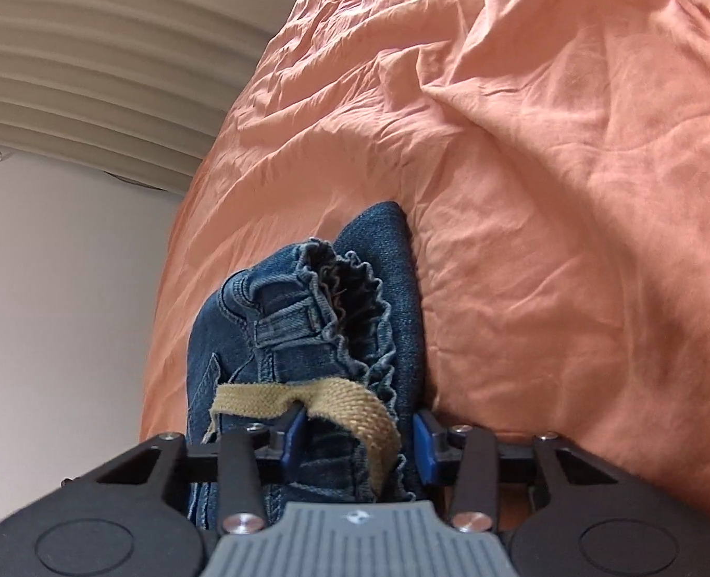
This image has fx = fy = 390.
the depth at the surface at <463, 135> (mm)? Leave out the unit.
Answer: 146
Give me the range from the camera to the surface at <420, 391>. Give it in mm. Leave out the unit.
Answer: 119
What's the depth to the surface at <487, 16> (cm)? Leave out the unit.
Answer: 14.6
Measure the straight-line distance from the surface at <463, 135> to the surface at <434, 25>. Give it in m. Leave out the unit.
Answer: 0.104
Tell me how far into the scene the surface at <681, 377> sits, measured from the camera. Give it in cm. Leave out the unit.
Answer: 6.1
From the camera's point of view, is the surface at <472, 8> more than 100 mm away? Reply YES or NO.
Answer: YES.
